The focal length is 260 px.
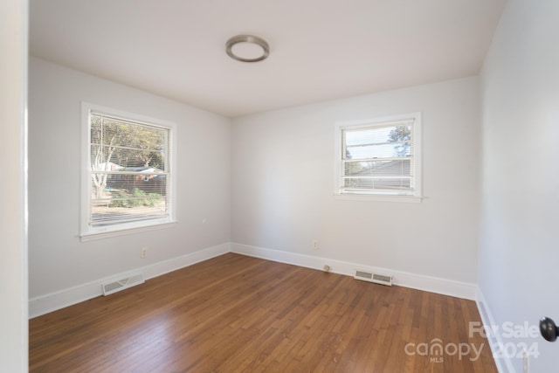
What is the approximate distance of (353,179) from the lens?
3742 millimetres

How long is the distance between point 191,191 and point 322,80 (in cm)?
255

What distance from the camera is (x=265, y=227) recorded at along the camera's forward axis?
4516mm

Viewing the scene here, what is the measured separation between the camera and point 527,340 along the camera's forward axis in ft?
4.52

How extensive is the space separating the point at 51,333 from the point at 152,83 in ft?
8.98

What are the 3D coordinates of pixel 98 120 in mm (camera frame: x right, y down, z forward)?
(-2146, -776, 3109)

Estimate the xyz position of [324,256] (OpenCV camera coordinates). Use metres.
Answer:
(0.67, 1.05, 3.93)

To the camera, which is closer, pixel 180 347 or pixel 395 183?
pixel 180 347

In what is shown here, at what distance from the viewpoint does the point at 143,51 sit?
2457 mm

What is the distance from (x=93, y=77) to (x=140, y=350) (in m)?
2.89

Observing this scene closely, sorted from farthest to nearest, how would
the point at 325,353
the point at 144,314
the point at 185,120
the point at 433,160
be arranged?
1. the point at 185,120
2. the point at 433,160
3. the point at 144,314
4. the point at 325,353

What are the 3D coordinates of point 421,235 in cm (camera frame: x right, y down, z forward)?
(176, 61, 326)

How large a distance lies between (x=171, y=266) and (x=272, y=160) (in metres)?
2.26

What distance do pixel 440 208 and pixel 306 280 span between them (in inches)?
75.2

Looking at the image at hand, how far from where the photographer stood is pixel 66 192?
2.81 metres

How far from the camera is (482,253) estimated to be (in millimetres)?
2658

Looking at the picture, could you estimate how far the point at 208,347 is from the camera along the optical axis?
84.0 inches

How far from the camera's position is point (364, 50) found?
2.41 m

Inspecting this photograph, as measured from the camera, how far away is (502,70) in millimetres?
1890

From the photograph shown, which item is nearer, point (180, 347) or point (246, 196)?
point (180, 347)

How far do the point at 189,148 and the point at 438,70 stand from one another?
11.3 feet

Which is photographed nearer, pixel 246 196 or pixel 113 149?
pixel 113 149

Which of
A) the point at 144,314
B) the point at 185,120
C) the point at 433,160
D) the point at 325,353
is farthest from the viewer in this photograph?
the point at 185,120
